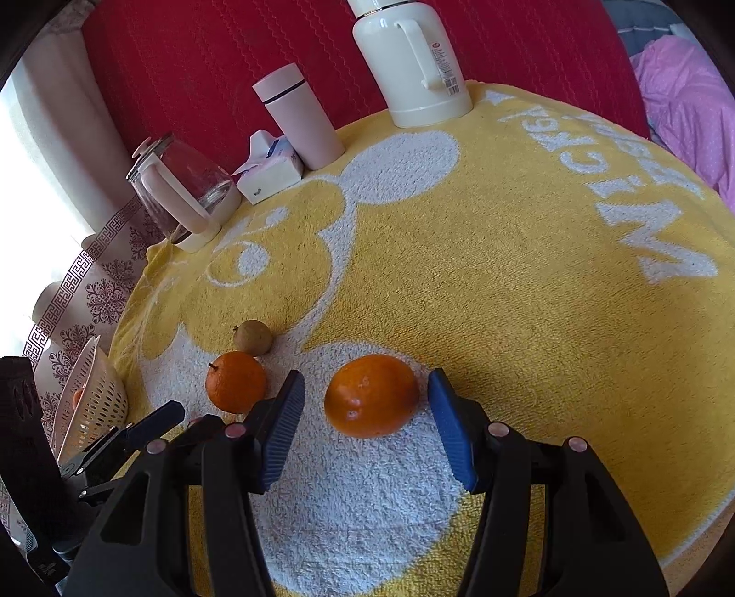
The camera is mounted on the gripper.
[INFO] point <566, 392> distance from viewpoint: 9 centimeters.
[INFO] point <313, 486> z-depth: 12 centimeters.
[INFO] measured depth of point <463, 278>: 15 centimeters.
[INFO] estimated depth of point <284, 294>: 22 centimeters.
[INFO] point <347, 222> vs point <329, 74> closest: Point <347, 222>.
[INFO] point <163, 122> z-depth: 58 centimeters.
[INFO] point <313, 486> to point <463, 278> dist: 14 centimeters.
